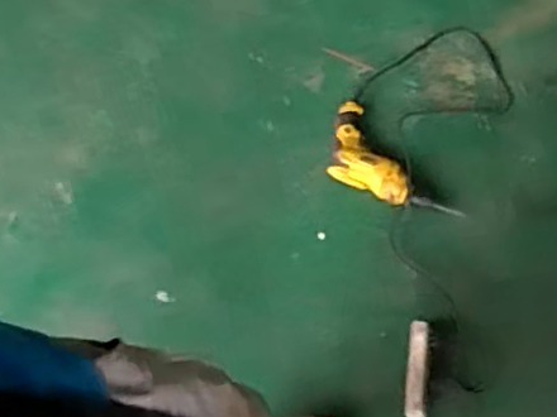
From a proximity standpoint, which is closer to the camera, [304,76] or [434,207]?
[434,207]

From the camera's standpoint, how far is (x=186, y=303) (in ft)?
4.911

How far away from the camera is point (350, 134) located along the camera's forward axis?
158.5cm

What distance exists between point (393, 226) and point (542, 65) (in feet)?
1.650

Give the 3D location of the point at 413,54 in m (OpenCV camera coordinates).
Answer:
(0.296, -0.332, 1.672)

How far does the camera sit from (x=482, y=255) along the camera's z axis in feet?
4.717

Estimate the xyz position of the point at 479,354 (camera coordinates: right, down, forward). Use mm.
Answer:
(367, 267, 1351)

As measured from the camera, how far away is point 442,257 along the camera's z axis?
143.6 cm

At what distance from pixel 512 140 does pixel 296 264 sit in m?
0.517

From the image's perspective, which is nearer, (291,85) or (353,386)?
(353,386)

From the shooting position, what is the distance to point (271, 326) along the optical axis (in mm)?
1457

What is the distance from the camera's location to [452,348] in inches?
53.46

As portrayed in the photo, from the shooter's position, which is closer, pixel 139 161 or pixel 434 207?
pixel 434 207

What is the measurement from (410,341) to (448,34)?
28.09 inches

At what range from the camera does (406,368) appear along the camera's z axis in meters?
1.343

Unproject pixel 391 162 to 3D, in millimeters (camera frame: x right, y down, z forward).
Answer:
(228, -91, 1527)

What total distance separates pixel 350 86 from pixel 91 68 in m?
0.563

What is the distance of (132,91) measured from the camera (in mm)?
1746

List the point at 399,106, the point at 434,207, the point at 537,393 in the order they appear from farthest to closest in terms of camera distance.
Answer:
the point at 399,106
the point at 434,207
the point at 537,393

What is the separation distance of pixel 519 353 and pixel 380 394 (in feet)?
0.880

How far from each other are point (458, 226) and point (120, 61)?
82.8cm

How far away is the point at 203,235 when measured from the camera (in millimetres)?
1550

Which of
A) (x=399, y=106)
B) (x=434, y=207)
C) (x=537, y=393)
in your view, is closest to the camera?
(x=537, y=393)
